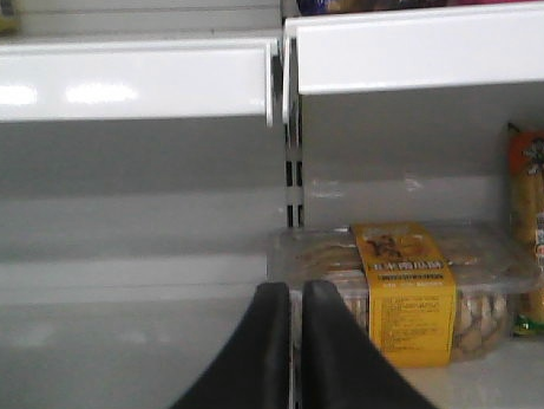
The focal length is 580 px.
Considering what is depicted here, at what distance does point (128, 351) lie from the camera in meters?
0.588

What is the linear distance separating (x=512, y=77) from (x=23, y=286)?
24.08 inches

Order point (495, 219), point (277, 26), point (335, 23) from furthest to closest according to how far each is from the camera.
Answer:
point (495, 219)
point (277, 26)
point (335, 23)

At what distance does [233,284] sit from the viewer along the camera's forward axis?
67.5 centimetres

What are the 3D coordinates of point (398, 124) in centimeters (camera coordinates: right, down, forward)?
(13.2, -8.4, 60.4)

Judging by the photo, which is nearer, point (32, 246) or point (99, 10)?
point (99, 10)

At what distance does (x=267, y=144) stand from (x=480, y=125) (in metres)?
0.224

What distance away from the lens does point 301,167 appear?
0.629 meters

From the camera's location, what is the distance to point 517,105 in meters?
0.590

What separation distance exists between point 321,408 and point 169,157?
0.570 meters

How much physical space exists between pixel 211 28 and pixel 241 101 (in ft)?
1.159

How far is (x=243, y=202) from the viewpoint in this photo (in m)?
0.644

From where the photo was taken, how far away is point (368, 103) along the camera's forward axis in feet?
1.963

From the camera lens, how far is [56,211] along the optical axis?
659 mm

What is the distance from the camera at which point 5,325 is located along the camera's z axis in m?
0.653

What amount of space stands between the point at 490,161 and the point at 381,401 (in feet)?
1.914

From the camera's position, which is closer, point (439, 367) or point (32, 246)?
point (439, 367)

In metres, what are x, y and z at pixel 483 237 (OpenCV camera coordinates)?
(0.212, 0.033, 0.583)

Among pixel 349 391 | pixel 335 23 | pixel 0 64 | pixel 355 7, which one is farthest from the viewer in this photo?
pixel 355 7

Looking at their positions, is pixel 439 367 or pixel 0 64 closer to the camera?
pixel 0 64

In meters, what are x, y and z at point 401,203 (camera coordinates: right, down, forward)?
(0.142, -0.001, 0.633)

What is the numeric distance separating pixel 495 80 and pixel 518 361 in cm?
37.2

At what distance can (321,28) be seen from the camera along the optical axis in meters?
0.242
